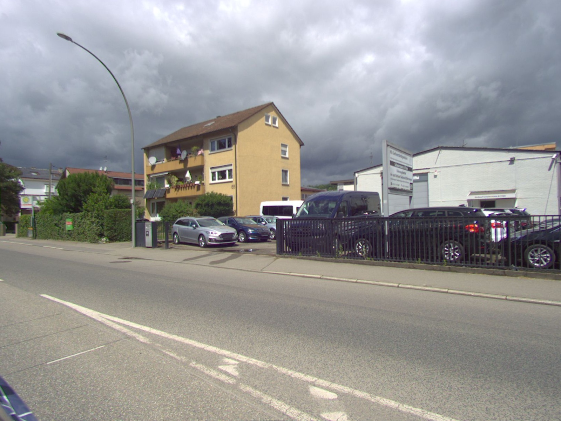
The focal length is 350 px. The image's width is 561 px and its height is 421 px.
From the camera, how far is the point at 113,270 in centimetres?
1045

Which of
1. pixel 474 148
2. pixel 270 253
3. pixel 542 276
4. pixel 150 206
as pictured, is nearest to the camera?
pixel 542 276

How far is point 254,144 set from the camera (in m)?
32.2

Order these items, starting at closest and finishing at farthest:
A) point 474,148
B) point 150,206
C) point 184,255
point 184,255, point 474,148, point 150,206

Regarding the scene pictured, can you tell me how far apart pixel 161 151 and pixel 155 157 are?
1.34 meters

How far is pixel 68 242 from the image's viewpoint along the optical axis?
23.8 m

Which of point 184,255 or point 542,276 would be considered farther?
point 184,255

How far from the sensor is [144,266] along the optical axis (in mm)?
11382

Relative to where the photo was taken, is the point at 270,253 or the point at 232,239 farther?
the point at 232,239

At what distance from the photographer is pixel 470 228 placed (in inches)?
384

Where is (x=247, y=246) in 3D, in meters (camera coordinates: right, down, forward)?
(-1.65, 1.73, 17.13)

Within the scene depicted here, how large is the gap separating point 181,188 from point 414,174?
26454mm

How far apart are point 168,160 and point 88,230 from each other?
53.6 ft

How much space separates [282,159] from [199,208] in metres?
10.8

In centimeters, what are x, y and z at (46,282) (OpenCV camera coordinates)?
(-554, 166, 817)

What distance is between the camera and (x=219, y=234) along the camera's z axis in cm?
1667

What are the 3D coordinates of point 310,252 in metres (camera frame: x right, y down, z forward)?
(1.03, 1.41, 12.00)

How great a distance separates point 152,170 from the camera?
125 ft

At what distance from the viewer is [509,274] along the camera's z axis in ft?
27.2

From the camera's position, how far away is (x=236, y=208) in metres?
30.7

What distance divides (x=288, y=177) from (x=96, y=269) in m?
27.2

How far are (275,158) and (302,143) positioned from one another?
503 cm

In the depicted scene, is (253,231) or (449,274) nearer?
(449,274)
